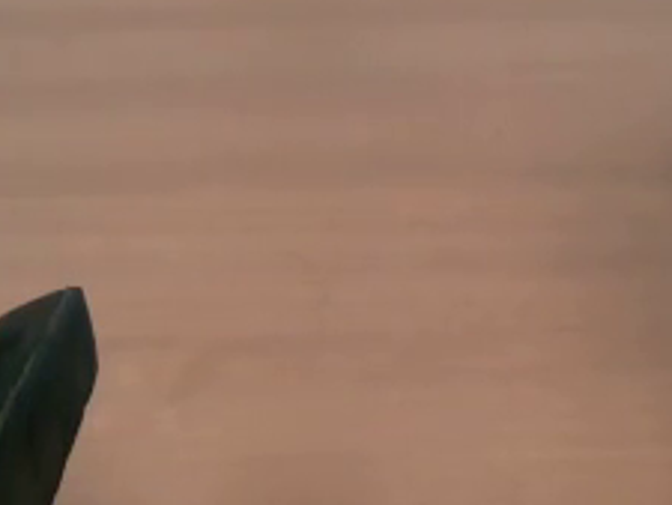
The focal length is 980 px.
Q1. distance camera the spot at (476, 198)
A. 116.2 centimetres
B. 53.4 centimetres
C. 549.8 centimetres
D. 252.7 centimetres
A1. B

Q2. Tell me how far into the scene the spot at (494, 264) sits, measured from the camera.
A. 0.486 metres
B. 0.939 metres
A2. A

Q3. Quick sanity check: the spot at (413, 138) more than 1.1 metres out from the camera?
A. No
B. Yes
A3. A

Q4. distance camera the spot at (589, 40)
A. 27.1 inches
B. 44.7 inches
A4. A

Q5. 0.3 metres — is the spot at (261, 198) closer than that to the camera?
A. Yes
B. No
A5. B

